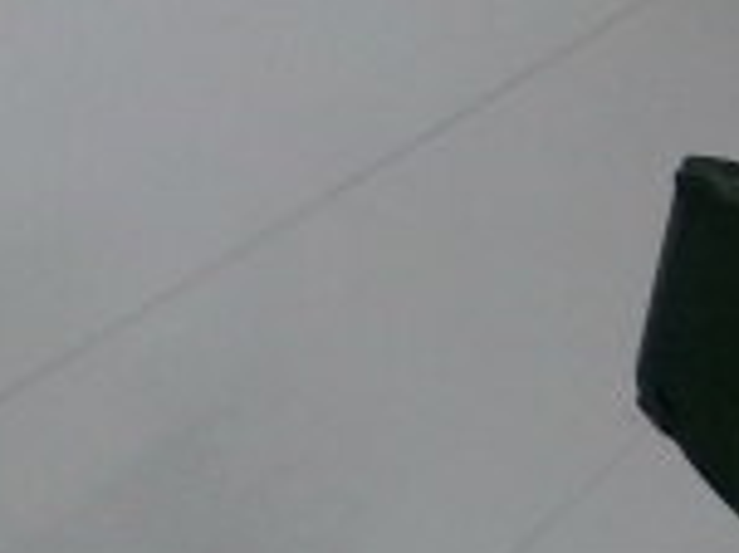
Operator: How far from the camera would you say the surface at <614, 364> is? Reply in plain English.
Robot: The camera is separated from the surface at <614, 364> by 26.0 cm.
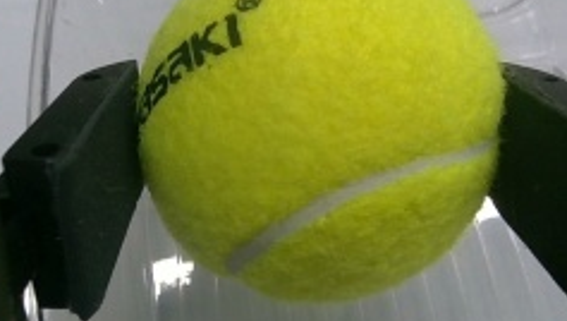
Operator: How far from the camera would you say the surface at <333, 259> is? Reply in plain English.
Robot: The camera is separated from the surface at <333, 259> by 7.1 cm.
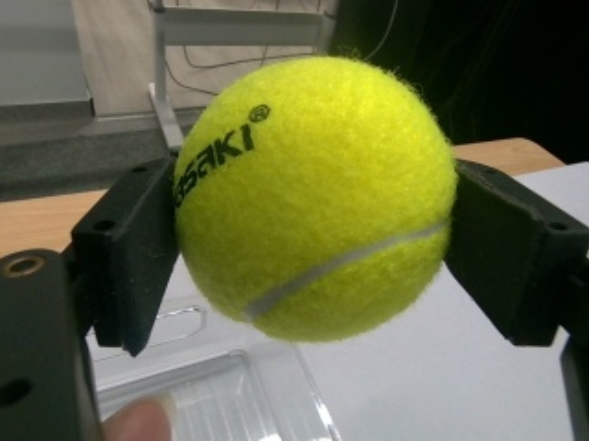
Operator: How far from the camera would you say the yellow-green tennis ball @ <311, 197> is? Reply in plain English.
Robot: The camera is separated from the yellow-green tennis ball @ <311, 197> by 6.4 cm.
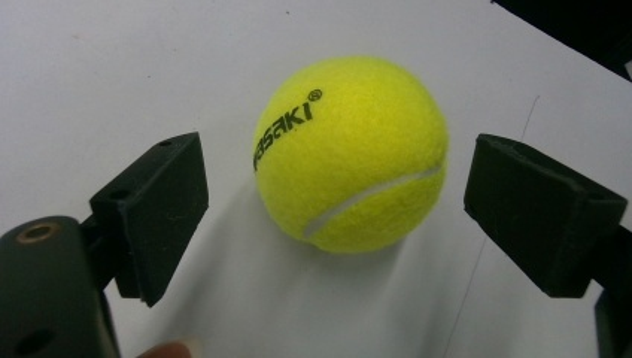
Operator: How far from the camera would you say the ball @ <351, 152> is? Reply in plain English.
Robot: The camera is separated from the ball @ <351, 152> by 8.3 cm.
